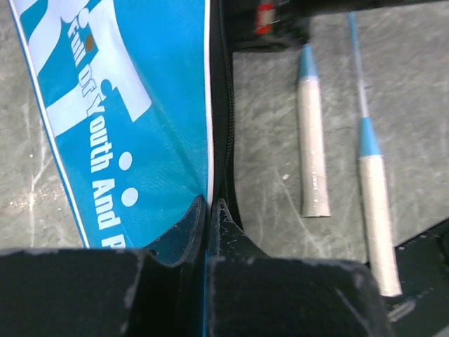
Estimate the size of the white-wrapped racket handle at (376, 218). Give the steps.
True size ≈ 15.8 cm
Opposite edges: (368, 156), (388, 295)
Apparent size = √((388 − 368)² + (295 − 156)²) = 140 px
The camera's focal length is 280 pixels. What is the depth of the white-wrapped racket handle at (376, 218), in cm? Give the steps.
Distance from the camera = focal length × true size / apparent size = 280 × 15.8 / 140 = 31.6 cm
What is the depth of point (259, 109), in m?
0.321
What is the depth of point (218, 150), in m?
0.150
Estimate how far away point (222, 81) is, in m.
0.161
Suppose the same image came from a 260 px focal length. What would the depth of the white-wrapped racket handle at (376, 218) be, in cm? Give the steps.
Distance from the camera = focal length × true size / apparent size = 260 × 15.8 / 140 = 29.3 cm
